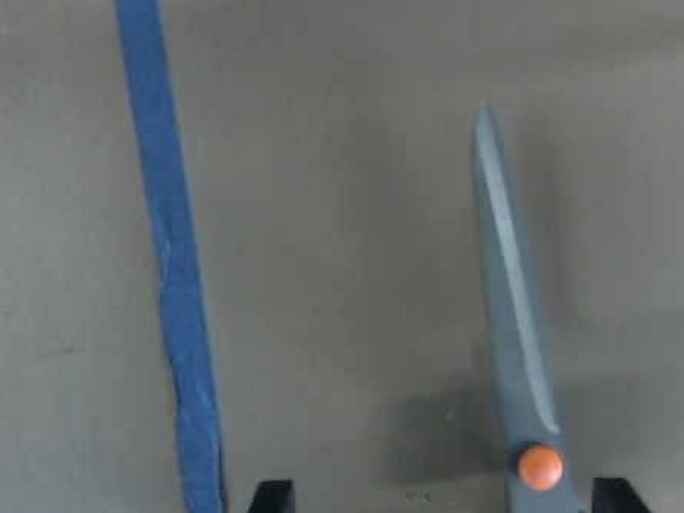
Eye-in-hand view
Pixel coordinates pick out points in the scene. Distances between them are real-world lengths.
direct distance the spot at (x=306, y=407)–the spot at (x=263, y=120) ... 0.07 meters
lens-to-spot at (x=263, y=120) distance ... 0.17 meters
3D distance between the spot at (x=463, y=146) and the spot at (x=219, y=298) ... 0.07 meters
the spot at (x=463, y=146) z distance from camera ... 0.16 meters
